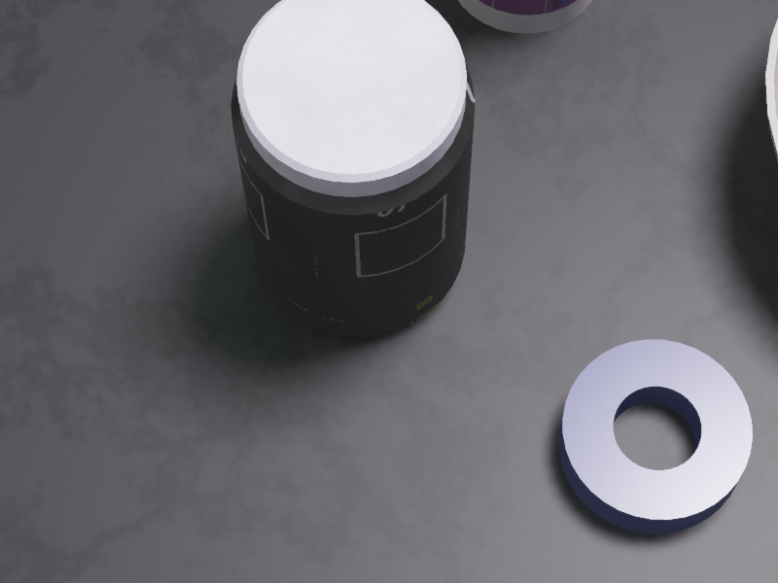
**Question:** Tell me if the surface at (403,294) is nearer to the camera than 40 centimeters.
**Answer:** no

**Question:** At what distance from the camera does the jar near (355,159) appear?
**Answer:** Roughly 65.3 centimeters.

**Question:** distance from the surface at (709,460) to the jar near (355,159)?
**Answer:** Close to 18.3 centimeters.

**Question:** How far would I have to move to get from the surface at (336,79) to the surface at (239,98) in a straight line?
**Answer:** Approximately 3.2 centimeters.

